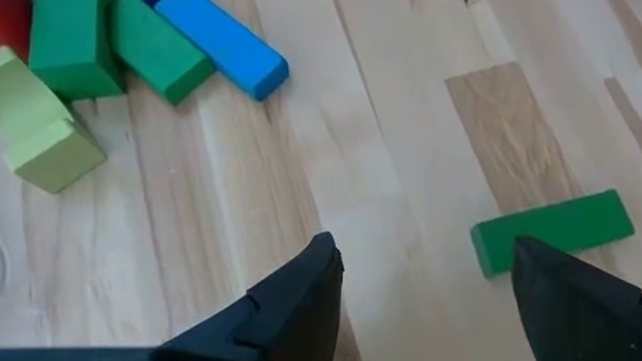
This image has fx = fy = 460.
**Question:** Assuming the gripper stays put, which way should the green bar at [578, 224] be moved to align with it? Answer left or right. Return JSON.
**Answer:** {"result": "left"}

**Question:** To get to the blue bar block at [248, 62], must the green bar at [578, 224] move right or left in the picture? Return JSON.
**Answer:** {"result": "left"}

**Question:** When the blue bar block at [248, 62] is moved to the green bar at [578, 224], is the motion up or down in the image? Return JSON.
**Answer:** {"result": "down"}

